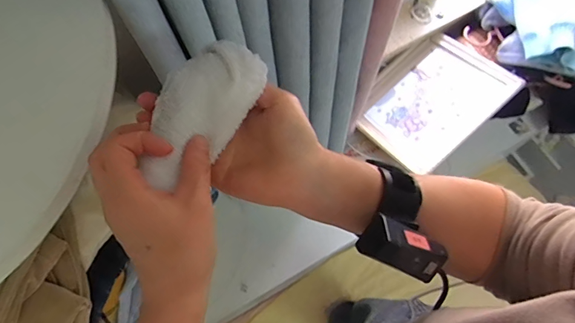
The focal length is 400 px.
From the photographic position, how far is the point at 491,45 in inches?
41.82

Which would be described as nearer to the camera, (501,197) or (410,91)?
(501,197)

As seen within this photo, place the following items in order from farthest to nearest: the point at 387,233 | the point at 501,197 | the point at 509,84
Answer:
the point at 509,84 > the point at 501,197 > the point at 387,233

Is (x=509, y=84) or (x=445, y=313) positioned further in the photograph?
(x=509, y=84)

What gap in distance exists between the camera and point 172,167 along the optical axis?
0.944ft

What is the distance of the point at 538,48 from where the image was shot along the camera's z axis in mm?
916

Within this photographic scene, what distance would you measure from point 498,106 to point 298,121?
892mm

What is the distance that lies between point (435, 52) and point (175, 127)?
3.318 ft

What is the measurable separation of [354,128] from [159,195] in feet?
2.881

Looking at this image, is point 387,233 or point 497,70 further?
point 497,70

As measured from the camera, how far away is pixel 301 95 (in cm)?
68.2

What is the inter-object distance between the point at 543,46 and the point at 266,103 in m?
0.869

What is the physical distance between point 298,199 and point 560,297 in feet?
0.591

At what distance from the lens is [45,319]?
15.62 inches

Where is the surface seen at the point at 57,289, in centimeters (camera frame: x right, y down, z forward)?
(-23.9, 13.3, 41.3)

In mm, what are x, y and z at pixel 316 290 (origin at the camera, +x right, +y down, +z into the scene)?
(92, 405, 1252)

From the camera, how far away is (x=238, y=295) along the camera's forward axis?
1018 millimetres

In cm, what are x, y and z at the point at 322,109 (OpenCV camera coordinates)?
(6.6, -9.7, 73.8)

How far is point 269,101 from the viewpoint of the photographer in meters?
0.316

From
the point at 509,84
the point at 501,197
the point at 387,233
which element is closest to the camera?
the point at 387,233

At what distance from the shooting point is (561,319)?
237 millimetres

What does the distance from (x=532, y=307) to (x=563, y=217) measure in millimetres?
101

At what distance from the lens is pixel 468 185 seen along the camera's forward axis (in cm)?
34.1
